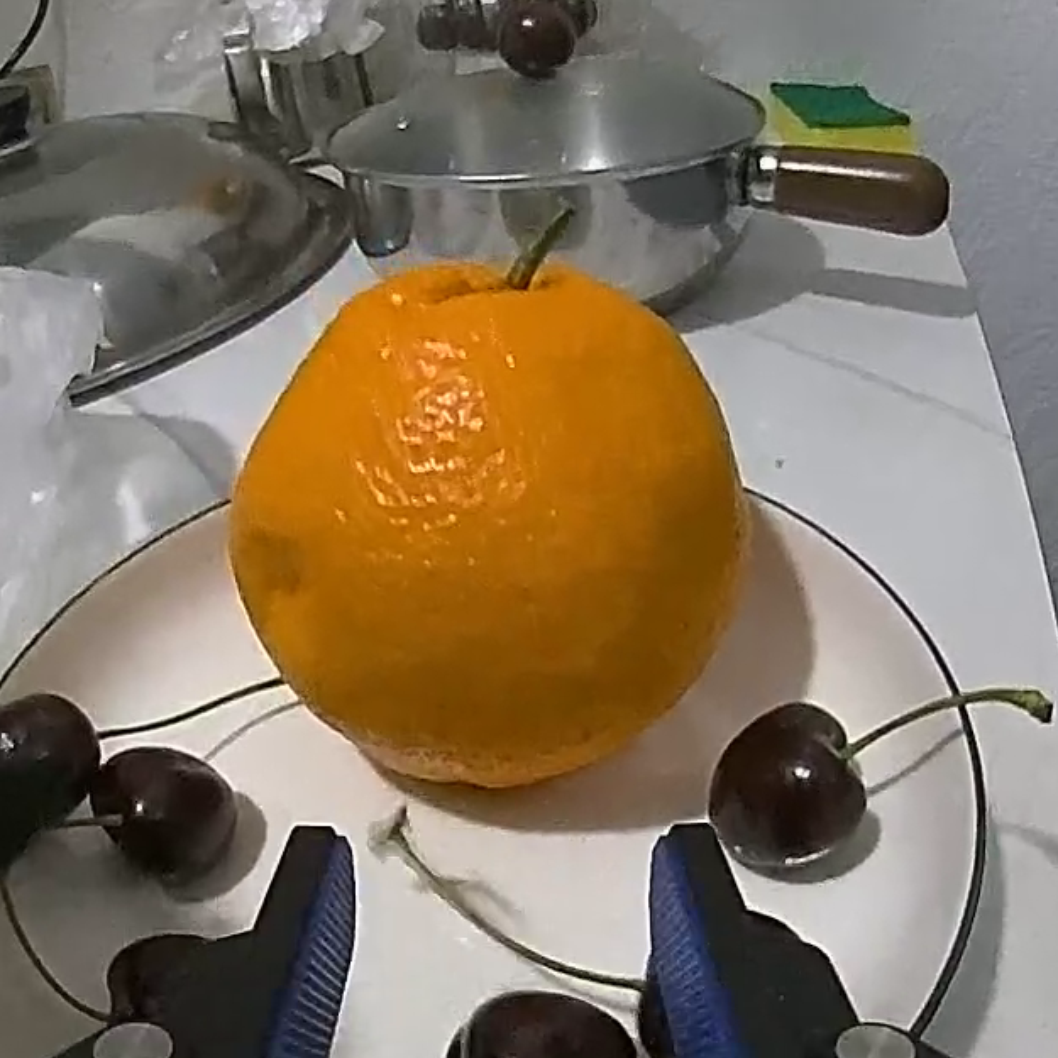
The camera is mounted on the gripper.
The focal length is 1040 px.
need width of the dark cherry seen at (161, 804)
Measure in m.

0.028m

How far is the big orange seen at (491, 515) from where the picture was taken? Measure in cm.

15.0cm

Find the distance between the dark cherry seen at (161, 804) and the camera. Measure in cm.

17.7cm

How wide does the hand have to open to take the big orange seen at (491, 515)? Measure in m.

0.083m

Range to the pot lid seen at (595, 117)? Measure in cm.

35.9cm

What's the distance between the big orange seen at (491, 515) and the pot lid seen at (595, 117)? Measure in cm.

26.8cm

